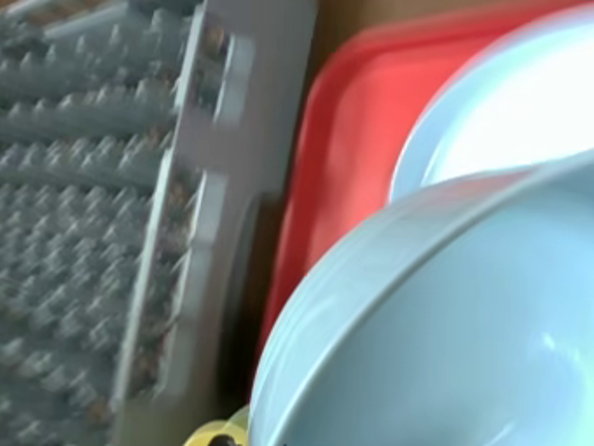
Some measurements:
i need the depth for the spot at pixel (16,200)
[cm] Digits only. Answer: 62.7
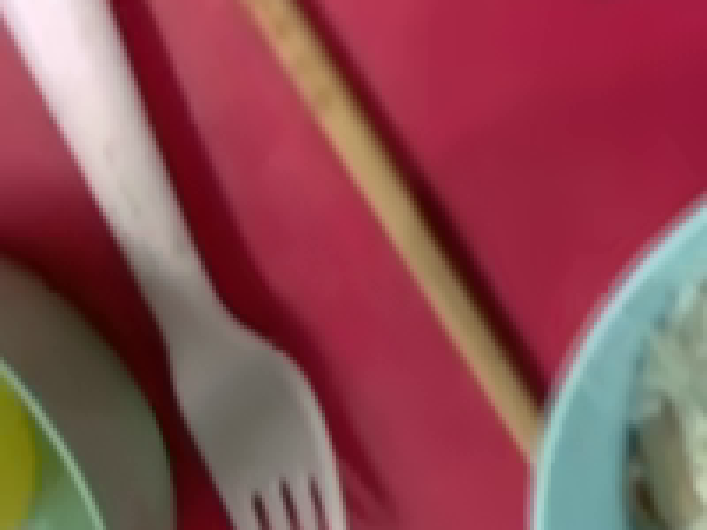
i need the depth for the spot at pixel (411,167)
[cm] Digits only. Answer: 20.1
